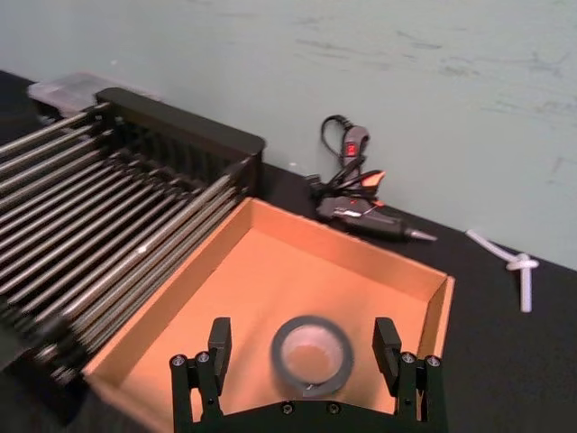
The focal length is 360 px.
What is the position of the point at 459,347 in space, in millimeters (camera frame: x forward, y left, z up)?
(293, -140, -105)

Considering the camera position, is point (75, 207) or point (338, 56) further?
point (75, 207)

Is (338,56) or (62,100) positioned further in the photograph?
(62,100)

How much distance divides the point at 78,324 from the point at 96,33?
1.468ft

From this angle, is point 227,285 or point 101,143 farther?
point 101,143

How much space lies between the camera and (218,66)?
420 mm

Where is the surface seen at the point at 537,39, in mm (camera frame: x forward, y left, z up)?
(267, -187, 139)

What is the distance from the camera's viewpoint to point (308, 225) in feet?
1.105

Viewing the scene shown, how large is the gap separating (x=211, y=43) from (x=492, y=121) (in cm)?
30.9

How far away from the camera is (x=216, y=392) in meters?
0.143

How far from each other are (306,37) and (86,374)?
1.108ft

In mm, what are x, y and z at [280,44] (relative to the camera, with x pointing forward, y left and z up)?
(366, 10, 184)

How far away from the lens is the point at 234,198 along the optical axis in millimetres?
339

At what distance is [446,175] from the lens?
36.4 centimetres

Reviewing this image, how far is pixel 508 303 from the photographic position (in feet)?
1.079

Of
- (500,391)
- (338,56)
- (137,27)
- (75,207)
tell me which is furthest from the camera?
(137,27)

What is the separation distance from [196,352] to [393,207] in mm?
270

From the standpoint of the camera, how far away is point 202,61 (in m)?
0.427

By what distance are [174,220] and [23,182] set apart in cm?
20.4

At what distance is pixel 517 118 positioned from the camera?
30.3 cm

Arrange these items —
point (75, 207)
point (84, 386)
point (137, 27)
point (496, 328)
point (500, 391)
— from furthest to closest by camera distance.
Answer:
point (137, 27) > point (75, 207) > point (496, 328) > point (500, 391) > point (84, 386)

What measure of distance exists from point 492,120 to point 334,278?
200 mm

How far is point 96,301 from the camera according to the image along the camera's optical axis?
0.227 meters
